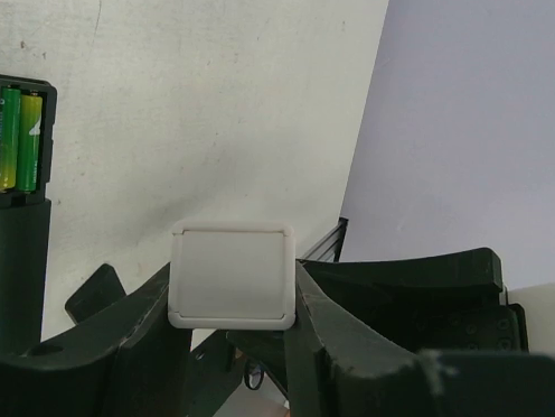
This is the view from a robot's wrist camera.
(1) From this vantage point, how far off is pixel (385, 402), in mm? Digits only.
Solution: 44
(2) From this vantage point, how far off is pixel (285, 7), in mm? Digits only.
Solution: 387
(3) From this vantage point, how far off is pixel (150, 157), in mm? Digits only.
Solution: 283
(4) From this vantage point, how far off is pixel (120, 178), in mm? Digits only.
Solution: 263
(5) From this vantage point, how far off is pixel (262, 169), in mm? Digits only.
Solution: 444
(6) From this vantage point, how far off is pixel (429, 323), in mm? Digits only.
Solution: 227
